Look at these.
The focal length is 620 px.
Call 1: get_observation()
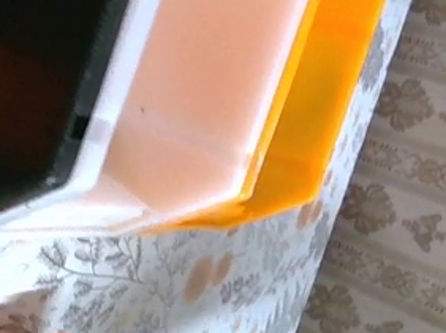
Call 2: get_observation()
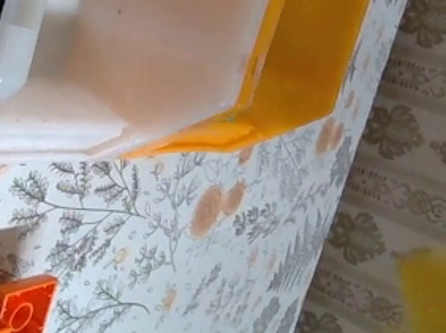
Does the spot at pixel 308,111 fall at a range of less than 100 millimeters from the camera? no
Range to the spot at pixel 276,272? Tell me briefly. 638 millimeters from the camera.
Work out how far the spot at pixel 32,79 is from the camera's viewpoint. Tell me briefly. Roughly 233 millimeters from the viewpoint.
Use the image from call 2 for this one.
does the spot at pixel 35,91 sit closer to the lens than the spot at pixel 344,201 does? yes
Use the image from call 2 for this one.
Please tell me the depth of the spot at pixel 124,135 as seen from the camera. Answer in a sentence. It's about 235 millimeters away.
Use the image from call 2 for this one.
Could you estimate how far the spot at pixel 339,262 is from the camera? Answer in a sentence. The camera is 813 millimeters from the spot at pixel 339,262.
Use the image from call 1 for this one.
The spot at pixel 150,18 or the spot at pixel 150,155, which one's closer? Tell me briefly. Going with the spot at pixel 150,18.
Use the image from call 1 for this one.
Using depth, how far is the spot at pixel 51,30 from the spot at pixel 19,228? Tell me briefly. ~87 millimeters
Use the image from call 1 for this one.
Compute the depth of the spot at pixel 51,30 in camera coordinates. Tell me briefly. Roughly 160 millimeters from the viewpoint.
